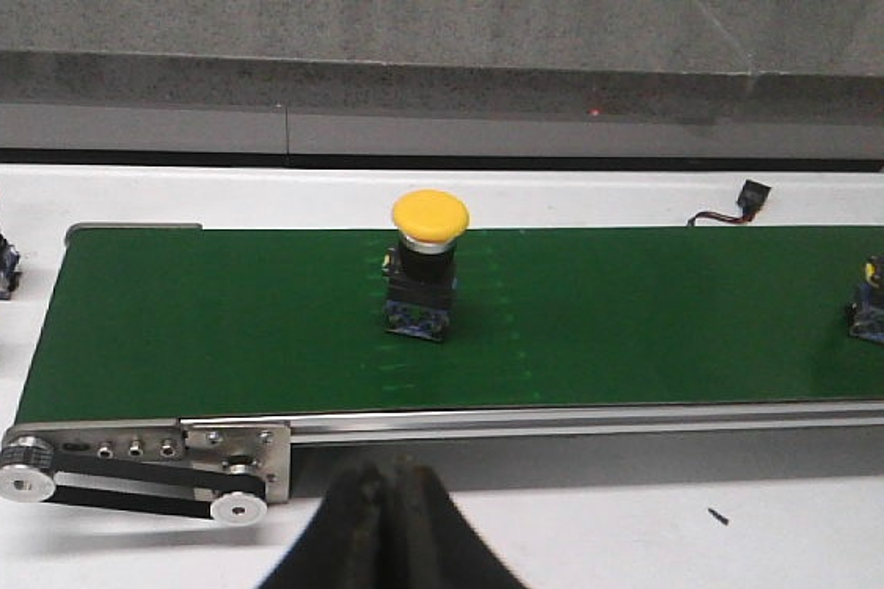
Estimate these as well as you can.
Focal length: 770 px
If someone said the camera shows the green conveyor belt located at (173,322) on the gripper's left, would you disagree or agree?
agree
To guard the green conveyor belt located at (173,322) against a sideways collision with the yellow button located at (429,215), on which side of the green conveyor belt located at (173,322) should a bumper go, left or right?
right
